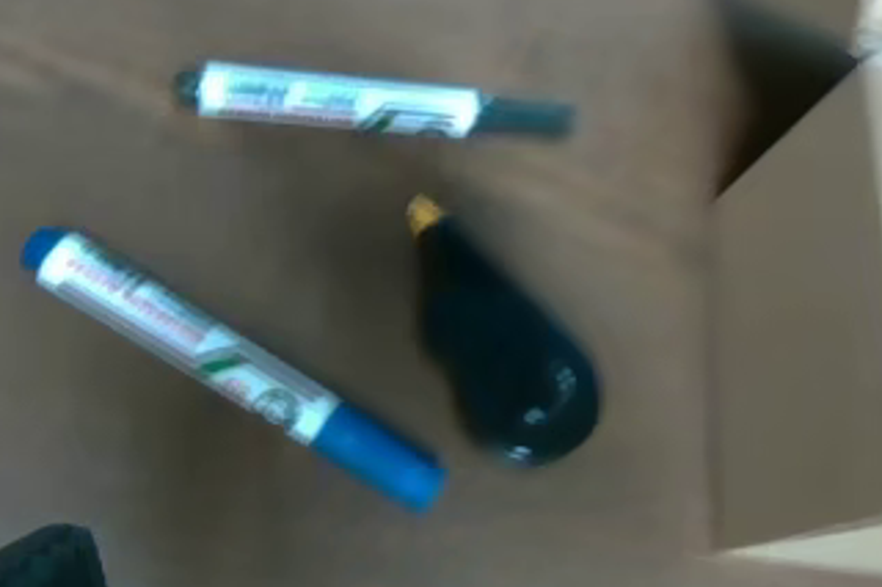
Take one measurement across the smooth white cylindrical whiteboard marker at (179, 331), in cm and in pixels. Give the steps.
True span ≈ 13.9 cm
Edges: (28, 240), (439, 487)
Span in pixels = √((439 − 28)² + (487 − 240)²) = 480 px
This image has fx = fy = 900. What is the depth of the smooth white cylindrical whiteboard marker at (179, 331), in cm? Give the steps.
Distance = focal length × true span ÷ span in pixels = 900 × 13.9 ÷ 480 = 26.1 cm
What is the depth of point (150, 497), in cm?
25.3
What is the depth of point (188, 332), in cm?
25.9
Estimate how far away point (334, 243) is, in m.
0.299
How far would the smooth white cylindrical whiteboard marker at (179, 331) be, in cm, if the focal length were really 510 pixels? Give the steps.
Distance = focal length × true span ÷ span in pixels = 510 × 13.9 ÷ 480 = 14.8 cm
